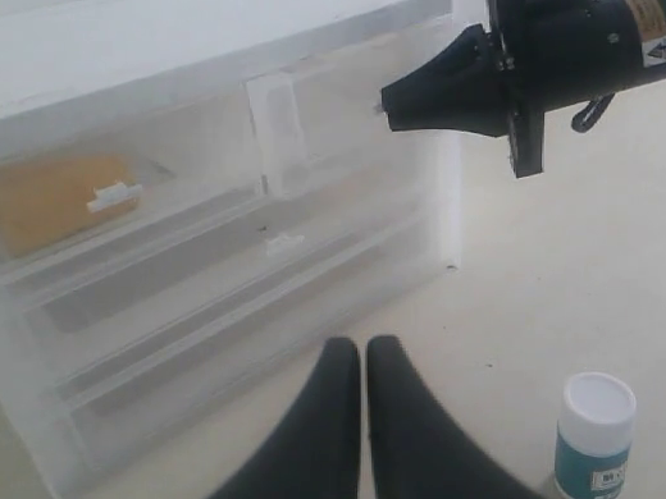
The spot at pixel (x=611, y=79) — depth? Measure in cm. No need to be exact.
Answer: 31 cm
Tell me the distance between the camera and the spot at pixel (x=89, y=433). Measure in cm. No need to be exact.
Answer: 38 cm
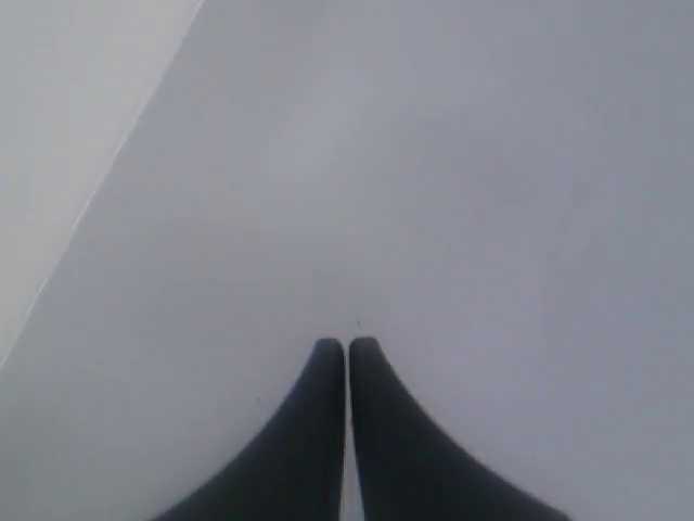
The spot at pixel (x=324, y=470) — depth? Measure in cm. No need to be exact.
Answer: 7 cm
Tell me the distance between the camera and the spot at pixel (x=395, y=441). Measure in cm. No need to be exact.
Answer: 8 cm
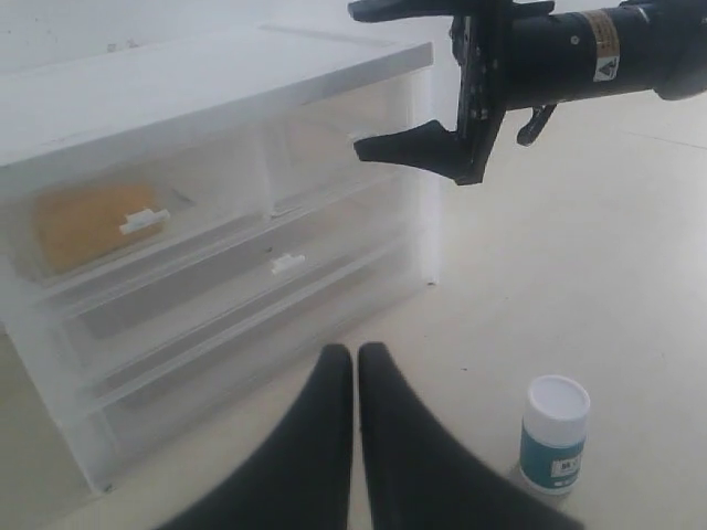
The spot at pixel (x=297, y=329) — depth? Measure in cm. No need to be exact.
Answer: 46 cm
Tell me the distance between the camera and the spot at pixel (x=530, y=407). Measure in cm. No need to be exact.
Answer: 33 cm
